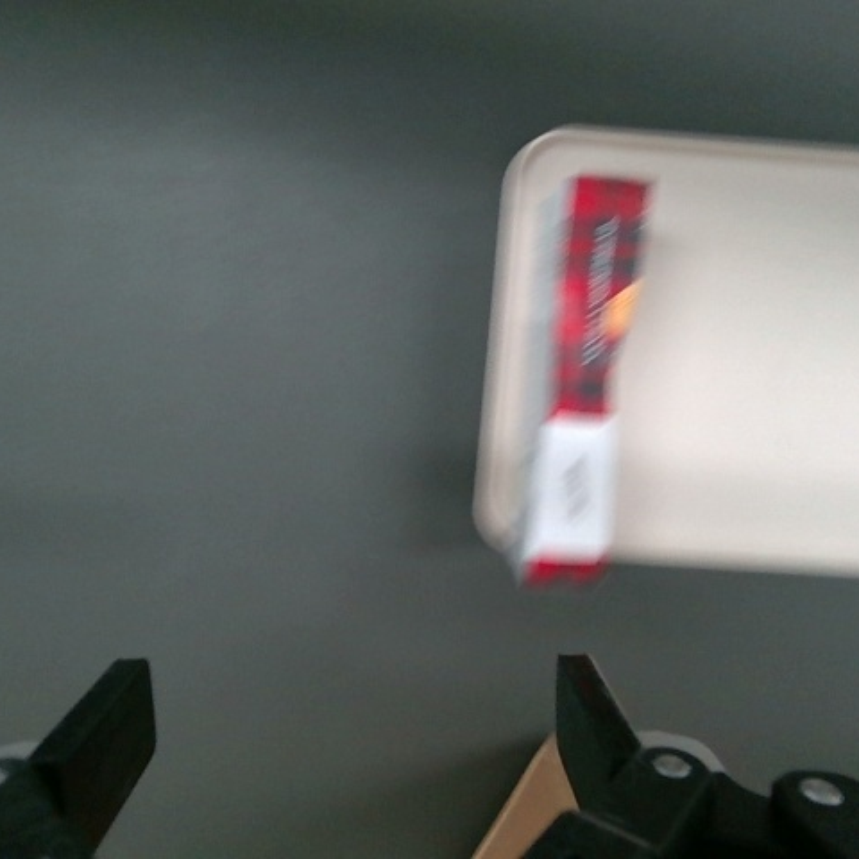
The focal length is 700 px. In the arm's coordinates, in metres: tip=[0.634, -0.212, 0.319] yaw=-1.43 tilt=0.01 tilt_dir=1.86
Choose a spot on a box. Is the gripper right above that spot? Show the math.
Box: pixel (582, 365)
Going straight down, the gripper lands at: (382, 441)
Error right in the image ≈ 0.107 m
Error up in the image ≈ 0.056 m
Image right, in the arm's axes = (cos(yaw), sin(yaw)) = (cos(-1.43), sin(-1.43)) = (0.140, -0.990)
Image up, in the arm's axes = (-sin(yaw), cos(yaw)) = (0.990, 0.140)
Move = error right × image right + error up × image up = 0.107 × (0.140, -0.990) + 0.056 × (0.990, 0.140) = (0.070, -0.098) m
New position = tip + move = (0.634, -0.212) + (0.070, -0.098) = (0.704, -0.310) m
Length of the move = √(0.070² + (-0.098)²) = 0.120 m
Lined up (within 0.02 m)? 0.120 ≥ 0.02, so no
